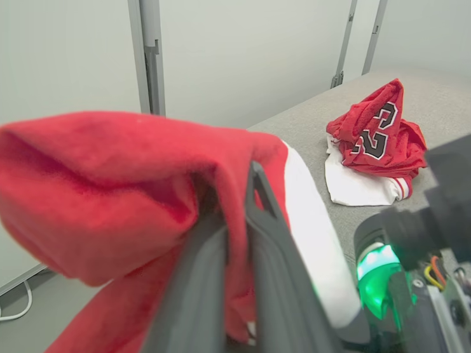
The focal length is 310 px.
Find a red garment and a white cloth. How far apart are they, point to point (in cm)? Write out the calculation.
Red garment: pixel (382, 145), depth ≈ 46.9 cm
White cloth: pixel (357, 190), depth ≈ 47.7 cm
Difference across the image ≈ 7.7 cm
Depth difference = 47.7 - 46.9 = 0.8 cm
Total distance = √(difference across the image² + depth difference²) = √(7.7² + 0.8²) = 7.7 cm
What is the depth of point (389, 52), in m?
1.401
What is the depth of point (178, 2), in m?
0.711
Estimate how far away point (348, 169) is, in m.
0.513
